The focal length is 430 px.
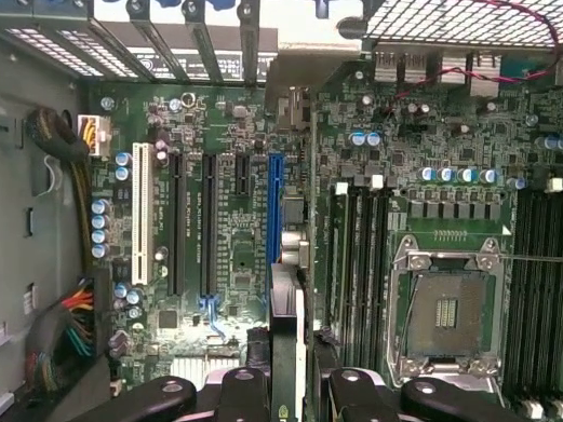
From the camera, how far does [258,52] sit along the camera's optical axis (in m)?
0.199

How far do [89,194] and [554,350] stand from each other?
0.321 meters

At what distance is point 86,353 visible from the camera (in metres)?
0.244

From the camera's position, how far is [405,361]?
28.3 cm

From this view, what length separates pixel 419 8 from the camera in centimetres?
18.5

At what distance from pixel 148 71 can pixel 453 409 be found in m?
0.218

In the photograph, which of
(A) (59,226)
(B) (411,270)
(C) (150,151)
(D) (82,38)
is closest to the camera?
(D) (82,38)

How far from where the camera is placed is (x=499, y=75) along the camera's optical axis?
0.245 m

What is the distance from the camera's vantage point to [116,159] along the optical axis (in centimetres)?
25.7

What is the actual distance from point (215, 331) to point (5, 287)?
12.7 cm

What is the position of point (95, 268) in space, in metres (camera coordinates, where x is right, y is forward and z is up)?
(-0.116, 0.262, -0.036)

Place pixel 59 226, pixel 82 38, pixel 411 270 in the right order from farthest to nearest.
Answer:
1. pixel 411 270
2. pixel 59 226
3. pixel 82 38

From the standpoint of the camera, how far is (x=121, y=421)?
3.35 inches

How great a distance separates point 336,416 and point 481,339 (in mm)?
230

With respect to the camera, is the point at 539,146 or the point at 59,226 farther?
the point at 539,146

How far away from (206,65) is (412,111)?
12.6 centimetres

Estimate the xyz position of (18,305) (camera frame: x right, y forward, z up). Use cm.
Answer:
(-12.6, 19.9, -4.6)

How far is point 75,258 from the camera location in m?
0.257

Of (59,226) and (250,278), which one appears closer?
(59,226)

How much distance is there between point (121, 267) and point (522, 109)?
0.905 ft

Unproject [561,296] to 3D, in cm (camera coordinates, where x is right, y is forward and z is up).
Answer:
(18.7, 28.6, -5.7)

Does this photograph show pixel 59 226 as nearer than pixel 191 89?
Yes

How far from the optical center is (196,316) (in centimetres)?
27.1
